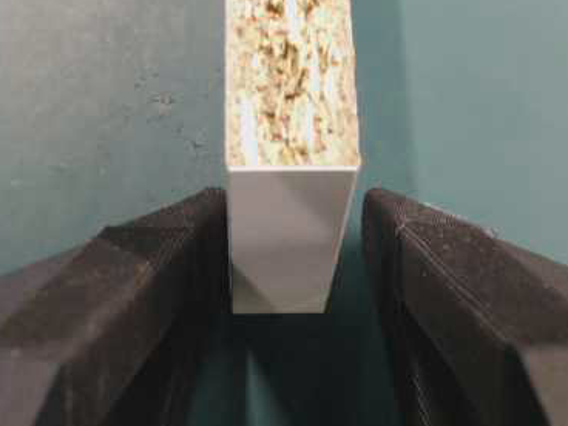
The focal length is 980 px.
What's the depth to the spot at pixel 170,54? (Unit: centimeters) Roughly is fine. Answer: Approximately 18 centimeters.
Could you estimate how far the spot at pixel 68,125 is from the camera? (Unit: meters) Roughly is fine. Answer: Roughly 0.17 meters.
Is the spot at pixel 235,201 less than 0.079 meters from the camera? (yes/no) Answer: no
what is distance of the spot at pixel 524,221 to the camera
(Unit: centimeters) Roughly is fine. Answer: That's 17 centimeters.
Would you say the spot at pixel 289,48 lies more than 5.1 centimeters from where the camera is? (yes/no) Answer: yes
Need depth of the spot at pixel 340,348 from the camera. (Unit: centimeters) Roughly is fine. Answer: 16 centimeters from the camera.
